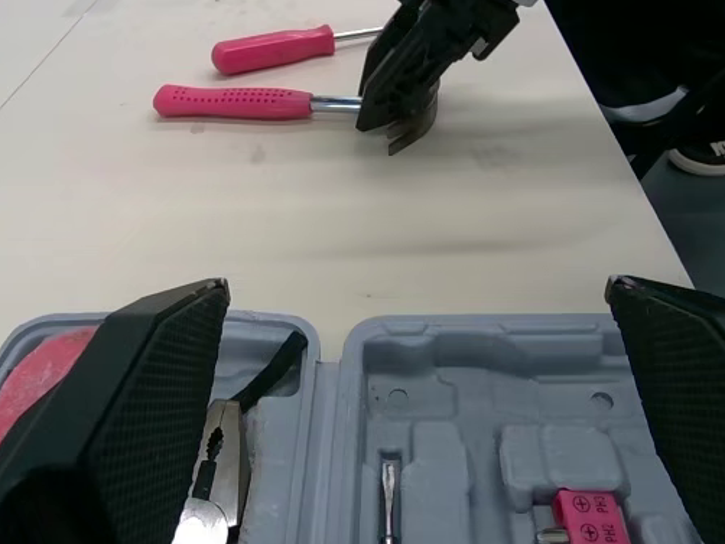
### i need the depth for the point at <548, 422>
1) 0.191 m 2) 0.079 m 3) 0.123 m
1) 0.191 m

### How far is it from the point at <413, 6> over to the pink bit holder @ <582, 530>?
1) 0.463 m 2) 0.242 m 3) 0.067 m 4) 0.127 m
2) 0.242 m

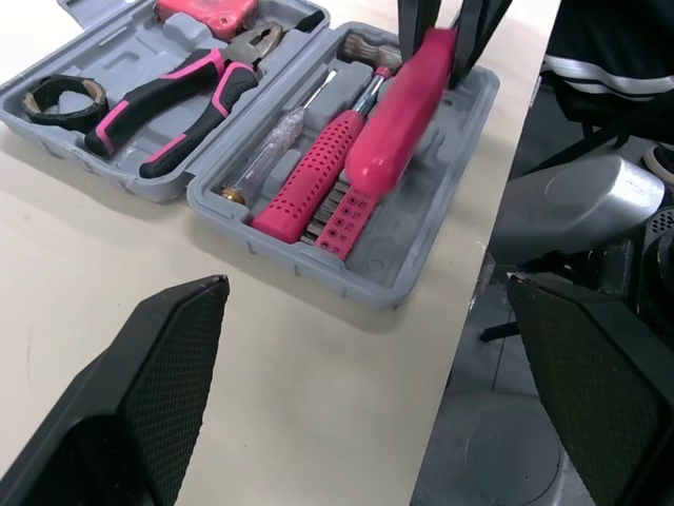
### i need the depth for the point at <581, 232>
1) 0.343 m 2) 0.215 m
1) 0.343 m

### How far is it from the dotted pink handle @ <312, 180> over to the point at <130, 176>?
1) 0.049 m 2) 0.090 m
2) 0.090 m

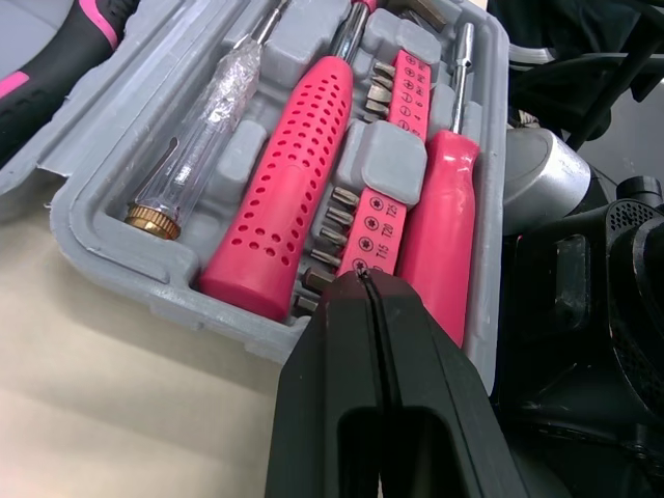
### i need the depth for the pink-handled screwdriver @ <285, 198>
1) 0.106 m 2) 0.157 m
1) 0.106 m

### How far is it from the pink-handled screwdriver @ <285, 198> over to the point at <2, 268>?
1) 0.094 m 2) 0.066 m 3) 0.046 m 4) 0.032 m
2) 0.066 m

